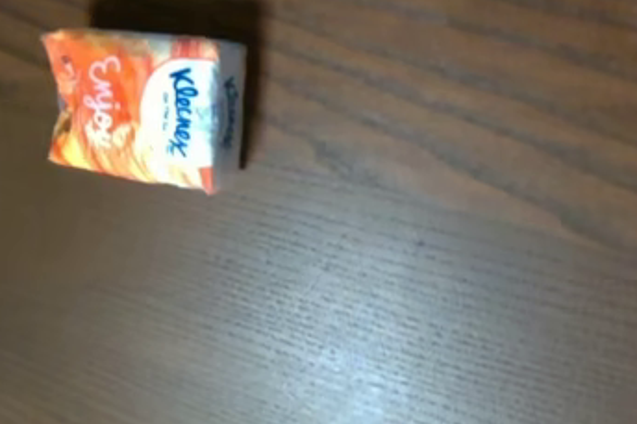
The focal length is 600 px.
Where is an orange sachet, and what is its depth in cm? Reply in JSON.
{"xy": [149, 86], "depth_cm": 20.3}
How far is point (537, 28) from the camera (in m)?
0.195
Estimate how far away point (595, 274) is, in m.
0.213
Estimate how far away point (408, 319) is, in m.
0.240
